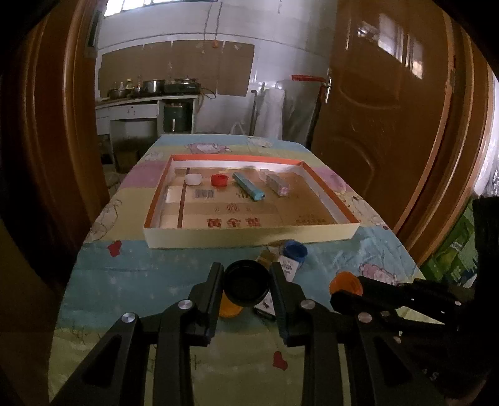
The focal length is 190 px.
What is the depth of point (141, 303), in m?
0.154
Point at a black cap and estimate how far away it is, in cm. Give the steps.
Position in the image: (246, 284)
Edge pixels: (246, 259), (246, 307)
Apparent span = 307 − 259 = 48 px
Actual span ≈ 3.1 cm
Depth = focal length × actual span / apparent span = 190 × 3.1 / 48 = 12.3 cm
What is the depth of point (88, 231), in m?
0.215
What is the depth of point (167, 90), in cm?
126.1
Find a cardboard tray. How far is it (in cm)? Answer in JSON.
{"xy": [249, 239], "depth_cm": 23.0}
